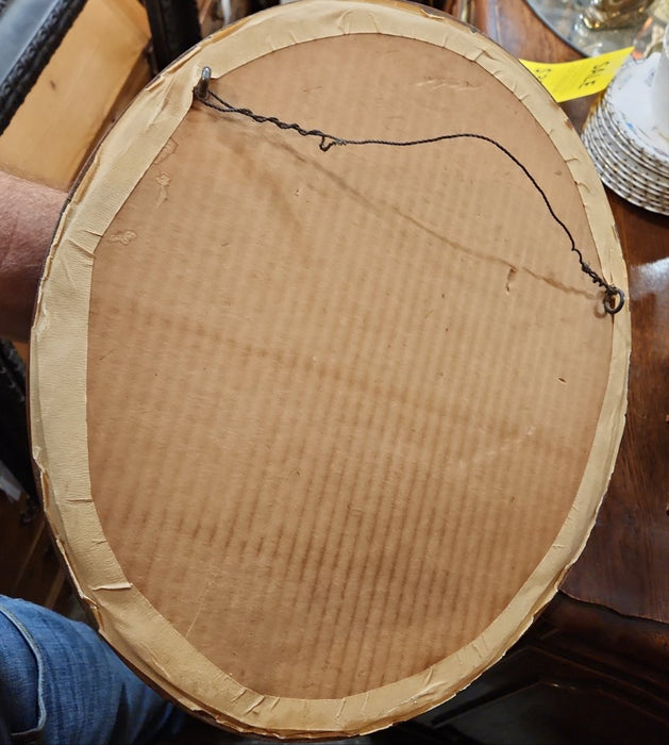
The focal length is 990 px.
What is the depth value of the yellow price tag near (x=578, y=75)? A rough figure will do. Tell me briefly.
30 inches from the camera.

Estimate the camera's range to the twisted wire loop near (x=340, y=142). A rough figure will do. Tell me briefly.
Roughly 21 inches from the viewpoint.

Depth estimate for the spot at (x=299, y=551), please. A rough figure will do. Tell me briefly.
Approximately 20 inches.

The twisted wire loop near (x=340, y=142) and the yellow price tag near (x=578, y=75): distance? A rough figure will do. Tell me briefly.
Best guess: 12 inches.

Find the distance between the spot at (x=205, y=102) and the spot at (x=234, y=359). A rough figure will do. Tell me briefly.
That's roughly 5 inches.

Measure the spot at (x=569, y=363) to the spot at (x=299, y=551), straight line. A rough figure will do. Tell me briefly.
About 8 inches, straight-line.

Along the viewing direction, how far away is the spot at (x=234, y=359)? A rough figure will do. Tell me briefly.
The spot at (x=234, y=359) sits about 20 inches away.

